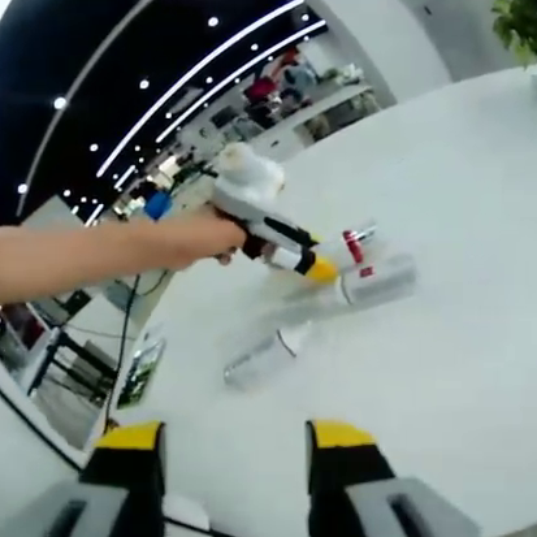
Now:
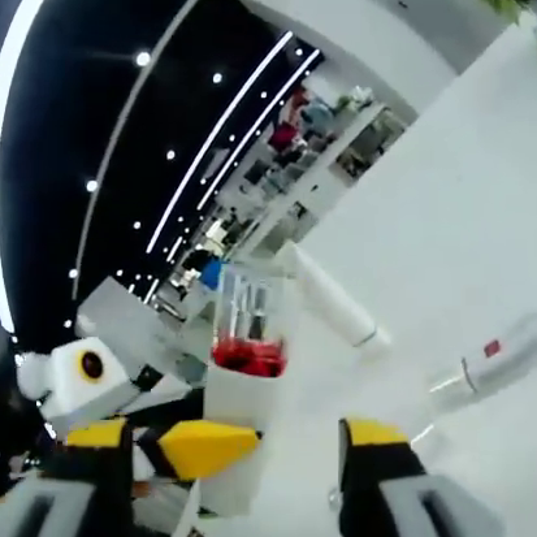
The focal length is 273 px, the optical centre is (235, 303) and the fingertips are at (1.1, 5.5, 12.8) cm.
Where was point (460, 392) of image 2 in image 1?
[337, 301]
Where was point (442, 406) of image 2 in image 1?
[321, 310]
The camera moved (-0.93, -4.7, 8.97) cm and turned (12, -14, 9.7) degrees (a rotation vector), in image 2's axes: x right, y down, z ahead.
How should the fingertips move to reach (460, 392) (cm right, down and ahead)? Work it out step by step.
Match in image 1: (337, 301)
Lens distortion: too large to triangulate
Estimated depth ≈ 16.3 cm
Right of the camera ≈ 19.1 cm
Down from the camera ≈ 7.5 cm
Offset = (right, down, depth) − fingertips = (19.1, 7.5, 16.3) − (1.1, 5.5, 12.8) = (18.0, 2.0, 3.5) cm
If I closed now, would that point be between the fingertips? no
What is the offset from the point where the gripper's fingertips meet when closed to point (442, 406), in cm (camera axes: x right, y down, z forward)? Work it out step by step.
Match in image 1: (321, 310)
Lens distortion: too large to triangulate
Estimated depth ≈ 18.3 cm
Right of the camera ≈ 18.9 cm
Down from the camera ≈ 9.4 cm
Offset = (right, down, depth) − fingertips = (18.9, 9.4, 18.3) − (1.1, 5.5, 12.8) = (17.8, 3.9, 5.5) cm
If I closed now, would that point be between the fingertips? no
